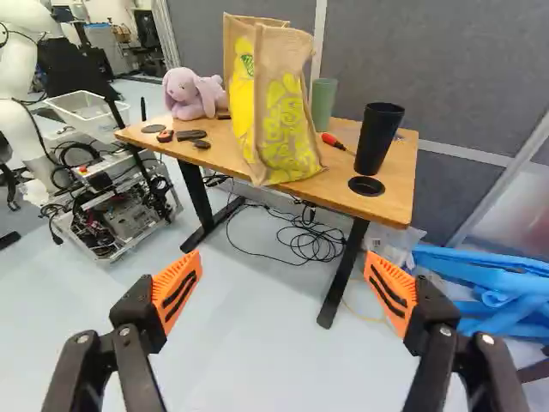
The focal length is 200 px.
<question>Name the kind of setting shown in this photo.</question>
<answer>A robotics lab or workshop</answer>
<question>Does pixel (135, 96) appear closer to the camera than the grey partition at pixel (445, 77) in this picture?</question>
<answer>no</answer>
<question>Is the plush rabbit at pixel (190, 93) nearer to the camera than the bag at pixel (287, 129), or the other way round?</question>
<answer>the bag</answer>
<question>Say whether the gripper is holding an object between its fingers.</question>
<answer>No, it's empty.</answer>
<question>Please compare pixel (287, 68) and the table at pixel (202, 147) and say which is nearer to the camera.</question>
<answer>pixel (287, 68)</answer>
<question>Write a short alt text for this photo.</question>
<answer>A two-fingered gripper with orange tips faces a table holding a yellow and tan bag, a plush bunny and cups.</answer>
